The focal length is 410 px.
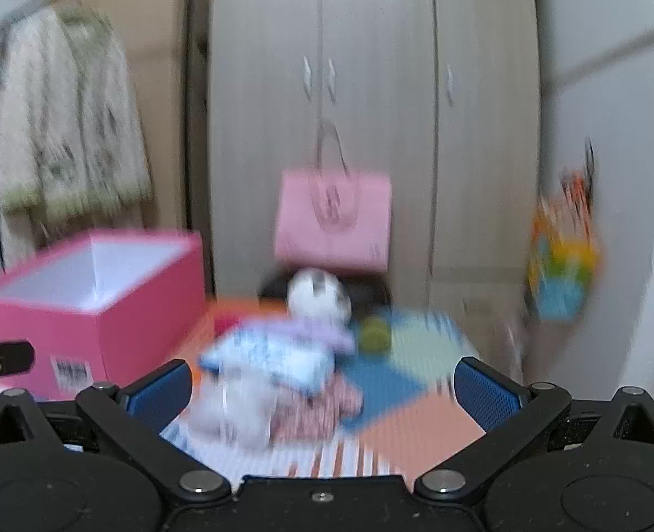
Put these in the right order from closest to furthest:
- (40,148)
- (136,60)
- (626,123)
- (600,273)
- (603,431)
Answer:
(603,431)
(626,123)
(600,273)
(40,148)
(136,60)

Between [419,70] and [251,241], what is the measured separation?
2.454 ft

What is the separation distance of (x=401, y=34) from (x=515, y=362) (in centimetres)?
107.1

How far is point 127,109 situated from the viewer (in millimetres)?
1173

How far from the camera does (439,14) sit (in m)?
1.064

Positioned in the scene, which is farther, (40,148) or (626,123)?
(40,148)

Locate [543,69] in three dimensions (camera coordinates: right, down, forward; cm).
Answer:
(72.5, -65.9, 112.1)

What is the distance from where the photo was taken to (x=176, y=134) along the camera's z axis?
1.325 metres

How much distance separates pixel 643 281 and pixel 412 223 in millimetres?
741

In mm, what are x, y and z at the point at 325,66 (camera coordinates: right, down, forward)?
(-4, -600, 1138)

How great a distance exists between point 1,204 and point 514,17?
5.266 ft

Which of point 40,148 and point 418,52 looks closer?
point 40,148

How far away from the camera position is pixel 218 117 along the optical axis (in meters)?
1.201

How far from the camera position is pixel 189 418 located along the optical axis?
0.337 meters

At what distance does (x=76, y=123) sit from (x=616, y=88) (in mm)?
1422

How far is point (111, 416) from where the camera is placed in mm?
72

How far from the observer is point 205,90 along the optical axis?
1.438 m

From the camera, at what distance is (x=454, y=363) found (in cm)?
46.9

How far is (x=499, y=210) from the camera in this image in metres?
1.218

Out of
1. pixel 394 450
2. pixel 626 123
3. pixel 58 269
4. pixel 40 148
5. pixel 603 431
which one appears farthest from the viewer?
pixel 40 148

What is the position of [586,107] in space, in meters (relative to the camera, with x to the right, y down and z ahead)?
(0.677, -0.415, 0.860)

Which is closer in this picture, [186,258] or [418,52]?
[186,258]

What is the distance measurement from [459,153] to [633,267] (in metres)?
0.666
